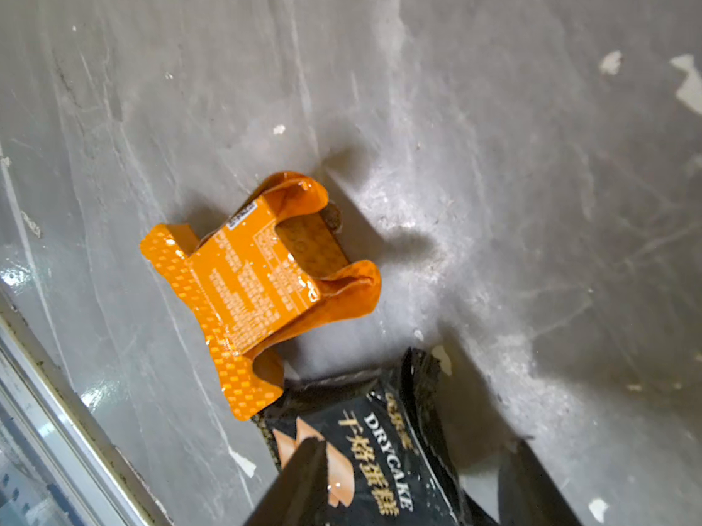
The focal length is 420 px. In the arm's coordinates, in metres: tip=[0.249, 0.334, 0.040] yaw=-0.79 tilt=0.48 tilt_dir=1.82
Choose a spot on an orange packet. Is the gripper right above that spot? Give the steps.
Orange packet: at (252, 278)
Where the gripper would land: (440, 391)
Gap right in the image ≈ -0.052 m
Gap up in the image ≈ 0.028 m
Image right, in the arm's axes = (cos(yaw), sin(yaw)) = (cos(-0.79), sin(-0.79)) = (0.704, -0.710)
Image up, in the arm's axes = (-sin(yaw), cos(yaw)) = (0.710, 0.704)
Move = gap right × image right + gap up × image up = -0.052 × (0.704, -0.710) + 0.028 × (0.710, 0.704) = (-0.017, 0.057) m
New position = tip + move = (0.249, 0.334) + (-0.017, 0.057) = (0.232, 0.391) m
Distance to move = √((-0.017)² + 0.057²) = 0.059 m
Lined up (within 0.02 m)? 0.059 ≥ 0.02, so no
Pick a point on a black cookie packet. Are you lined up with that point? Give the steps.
Black cookie packet: at (379, 464)
Where the gripper would land: (440, 391)
Gap right in the image ≈ -0.015 m
Gap up in the image ≈ -0.019 m
Image right, in the arm's axes = (cos(yaw), sin(yaw)) = (cos(-0.79), sin(-0.79)) = (0.704, -0.710)
Image up, in the arm's axes = (-sin(yaw), cos(yaw)) = (0.710, 0.704)
Move = gap right × image right + gap up × image up = -0.015 × (0.704, -0.710) + (-0.019) × (0.710, 0.704) = (-0.024, -0.003) m
New position = tip + move = (0.249, 0.334) + (-0.024, -0.003) = (0.225, 0.331) m
Distance to move = √((-0.024)² + (-0.003)²) = 0.024 m
Lined up (within 0.02 m)? 0.024 ≥ 0.02, so no
